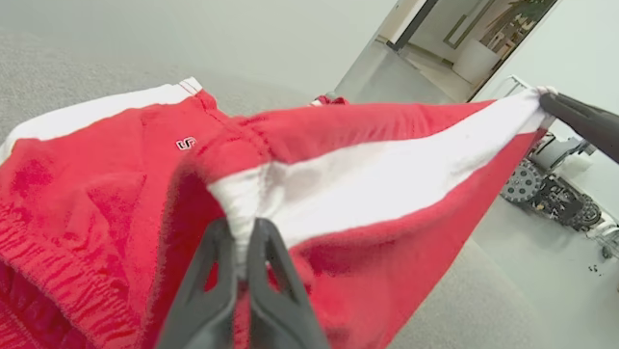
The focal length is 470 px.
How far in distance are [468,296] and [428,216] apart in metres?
0.328

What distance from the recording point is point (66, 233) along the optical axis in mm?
181

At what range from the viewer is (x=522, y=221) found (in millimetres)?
2709

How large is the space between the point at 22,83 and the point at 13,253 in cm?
18.6

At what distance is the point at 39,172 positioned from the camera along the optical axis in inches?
8.43

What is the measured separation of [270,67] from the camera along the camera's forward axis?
107.0 centimetres

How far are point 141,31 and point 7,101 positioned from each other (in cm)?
56.2

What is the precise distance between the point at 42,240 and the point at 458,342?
0.344m

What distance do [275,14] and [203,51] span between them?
17.1 cm

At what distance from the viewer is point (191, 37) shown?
866mm

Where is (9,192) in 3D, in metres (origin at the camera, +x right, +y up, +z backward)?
(-0.132, -0.007, -0.188)

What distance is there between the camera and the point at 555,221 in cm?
312.0

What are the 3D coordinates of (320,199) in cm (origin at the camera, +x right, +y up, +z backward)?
(0.3, -0.7, -13.3)

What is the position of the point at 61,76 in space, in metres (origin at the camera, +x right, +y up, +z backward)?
(-0.187, 0.076, -0.335)

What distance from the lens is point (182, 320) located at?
73 millimetres

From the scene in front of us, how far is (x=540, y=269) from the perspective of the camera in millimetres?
2235

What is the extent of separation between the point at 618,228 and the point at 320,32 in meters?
3.452

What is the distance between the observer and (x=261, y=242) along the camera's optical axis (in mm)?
93
